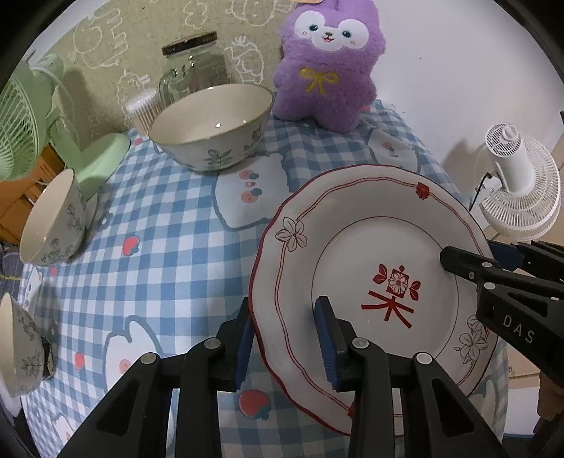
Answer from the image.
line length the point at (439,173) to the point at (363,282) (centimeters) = 19
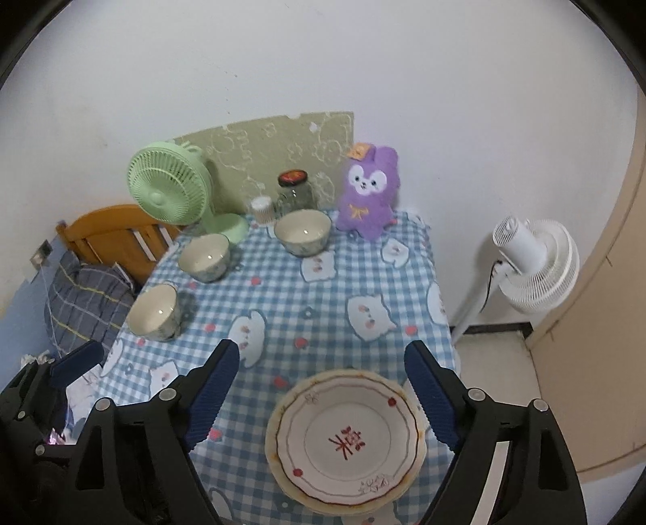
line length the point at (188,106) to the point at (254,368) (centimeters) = 64
